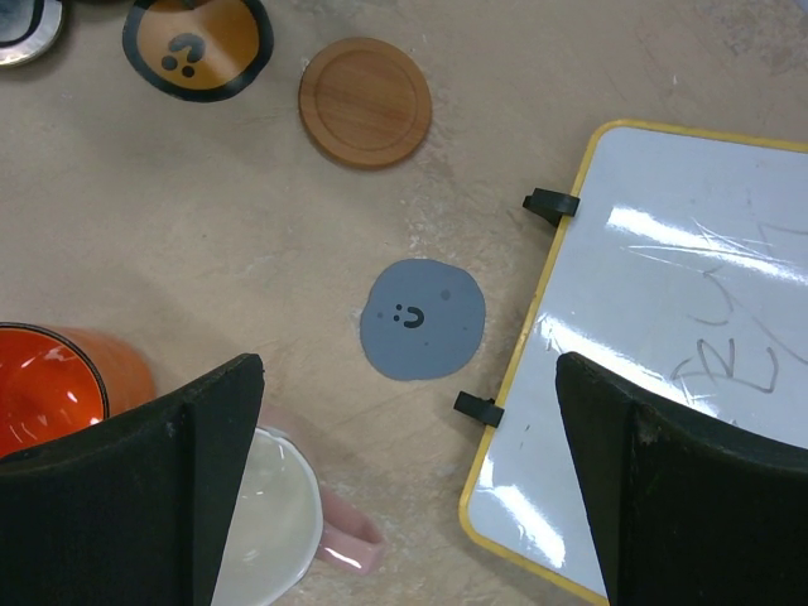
### Would the round mid-brown wooden coaster at (366, 101) come within reach after the fingertips travel 100 mm straight toward it? Write 1 for yes and 0 for no.
0

### Along the camera's axes, how far is it from the grey-blue coaster at (422, 325) to the round mid-brown wooden coaster at (366, 101) in each of left/right, up/down and forward/back? Give it in mm. A rough figure will do.
left: 38 mm, up: 152 mm, back: 5 mm

